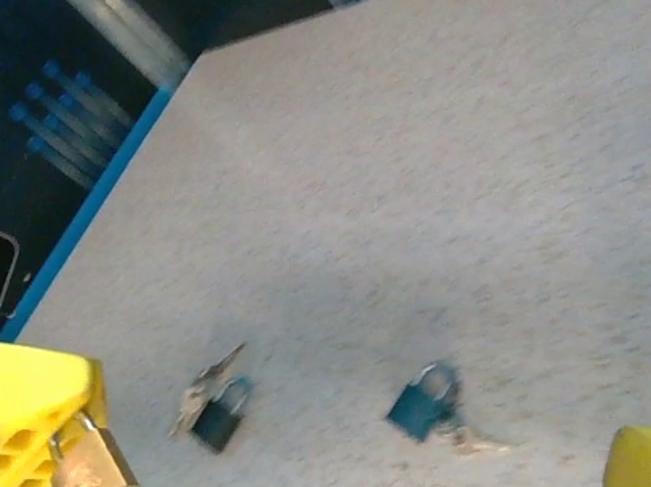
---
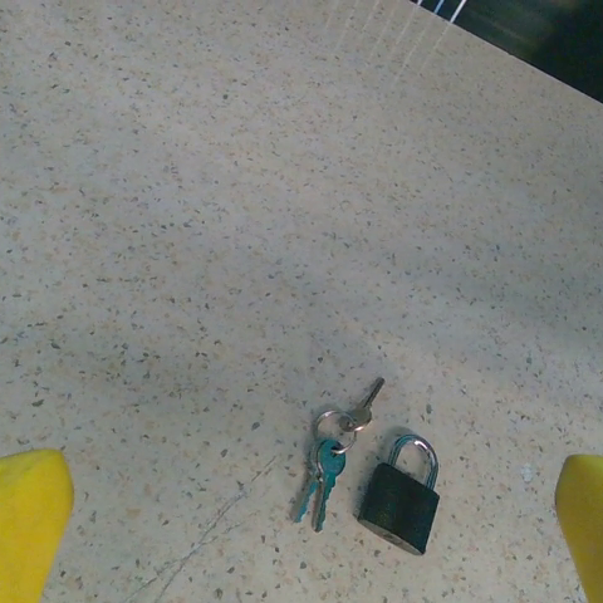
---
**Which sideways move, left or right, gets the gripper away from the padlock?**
Left

